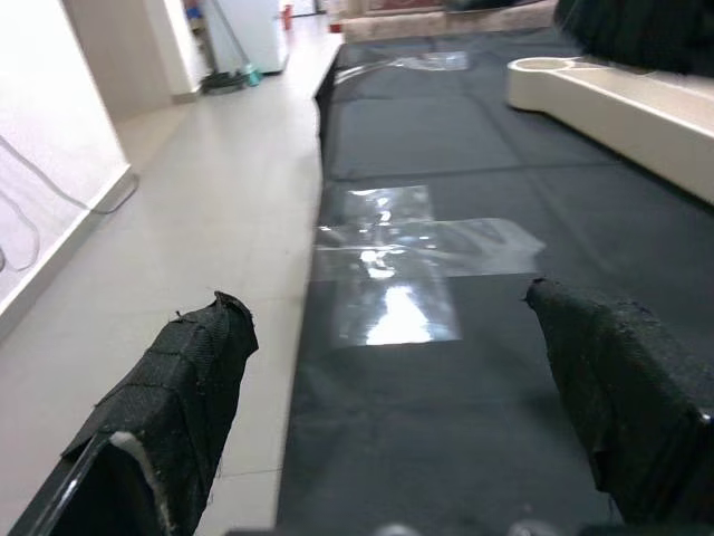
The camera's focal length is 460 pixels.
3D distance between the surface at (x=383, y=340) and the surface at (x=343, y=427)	1.9 inches.
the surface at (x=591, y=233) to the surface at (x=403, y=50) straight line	23.4 inches.
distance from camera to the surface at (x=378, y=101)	20.2 inches.
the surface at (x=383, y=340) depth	8.1 inches.
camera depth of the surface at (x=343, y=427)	6.7 inches.
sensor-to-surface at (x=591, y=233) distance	10.5 inches.
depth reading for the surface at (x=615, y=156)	14.0 inches.
